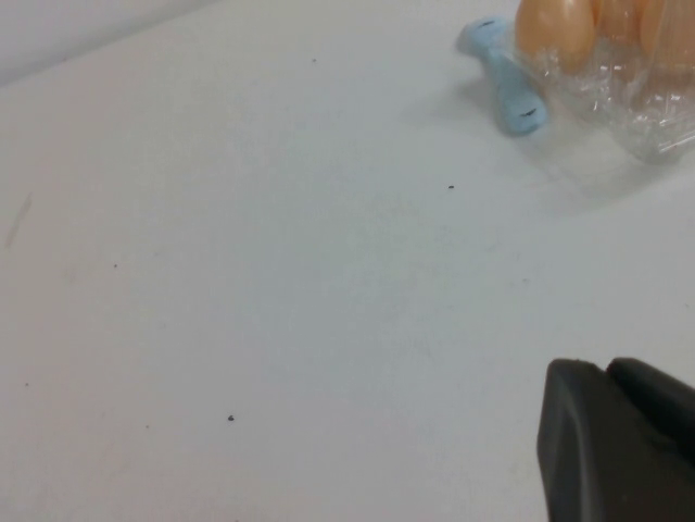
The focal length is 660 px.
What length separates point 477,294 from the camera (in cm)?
31.7

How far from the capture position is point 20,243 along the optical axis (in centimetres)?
50.1

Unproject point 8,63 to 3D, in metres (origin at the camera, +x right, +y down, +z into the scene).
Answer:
(-0.393, -0.235, 0.765)

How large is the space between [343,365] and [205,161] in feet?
0.83

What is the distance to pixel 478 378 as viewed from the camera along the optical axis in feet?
0.93

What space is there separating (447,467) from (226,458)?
10.0 centimetres

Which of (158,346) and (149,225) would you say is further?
(149,225)

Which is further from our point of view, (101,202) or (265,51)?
(265,51)

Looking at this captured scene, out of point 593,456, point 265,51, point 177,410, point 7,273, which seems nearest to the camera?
point 593,456

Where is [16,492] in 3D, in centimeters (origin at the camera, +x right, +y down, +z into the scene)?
(-15.9, 10.7, 31.8)

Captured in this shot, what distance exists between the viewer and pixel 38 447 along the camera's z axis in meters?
0.34

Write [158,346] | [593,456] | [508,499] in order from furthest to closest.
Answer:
[158,346]
[508,499]
[593,456]

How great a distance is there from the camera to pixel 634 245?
309 mm

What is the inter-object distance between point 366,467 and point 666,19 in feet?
0.90

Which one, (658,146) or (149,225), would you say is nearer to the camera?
(658,146)

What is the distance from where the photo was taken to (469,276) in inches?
12.87

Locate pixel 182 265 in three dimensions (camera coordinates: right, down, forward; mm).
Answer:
(-104, -1, 412)

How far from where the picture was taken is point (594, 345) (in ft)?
0.91

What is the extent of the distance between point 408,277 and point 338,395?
0.248ft

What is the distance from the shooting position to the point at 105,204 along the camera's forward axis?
503 millimetres

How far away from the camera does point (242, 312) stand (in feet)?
1.19

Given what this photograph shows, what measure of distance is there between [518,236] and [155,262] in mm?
228
